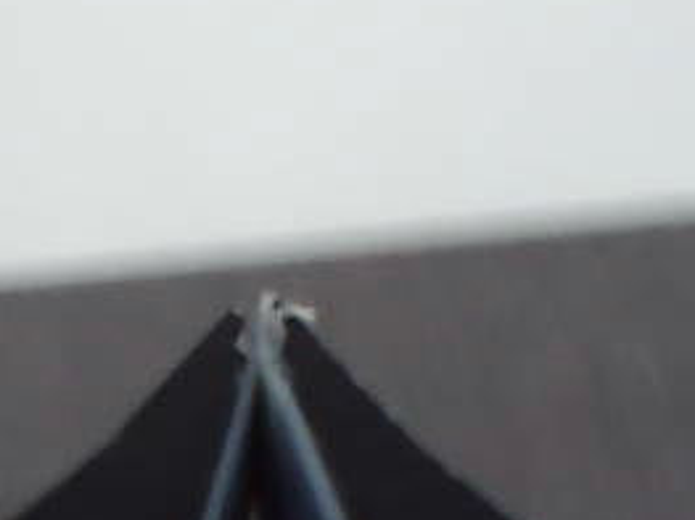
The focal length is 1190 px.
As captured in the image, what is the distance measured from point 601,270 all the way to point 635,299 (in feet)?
0.119

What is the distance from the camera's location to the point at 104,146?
2.398 feet

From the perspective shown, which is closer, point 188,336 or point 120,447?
point 120,447

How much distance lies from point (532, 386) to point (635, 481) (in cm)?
8.4

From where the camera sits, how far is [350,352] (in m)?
0.709

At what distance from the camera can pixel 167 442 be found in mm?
99

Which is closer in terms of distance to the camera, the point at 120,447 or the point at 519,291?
the point at 120,447

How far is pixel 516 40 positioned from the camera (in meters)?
0.733

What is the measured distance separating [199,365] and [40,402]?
588 mm

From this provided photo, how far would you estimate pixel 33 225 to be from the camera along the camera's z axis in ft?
2.483

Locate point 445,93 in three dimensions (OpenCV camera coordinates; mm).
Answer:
(62, -104, 746)

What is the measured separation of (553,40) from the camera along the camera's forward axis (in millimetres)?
736

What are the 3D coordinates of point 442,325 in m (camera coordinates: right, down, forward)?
(0.056, 0.039, 0.728)

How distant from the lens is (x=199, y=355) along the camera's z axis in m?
0.118

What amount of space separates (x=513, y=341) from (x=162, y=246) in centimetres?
23.4

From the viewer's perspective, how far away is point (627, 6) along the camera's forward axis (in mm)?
728

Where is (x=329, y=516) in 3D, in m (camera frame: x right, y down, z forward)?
(-0.001, 0.019, 0.091)

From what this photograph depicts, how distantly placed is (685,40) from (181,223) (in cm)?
33.8

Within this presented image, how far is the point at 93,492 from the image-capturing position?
0.091m
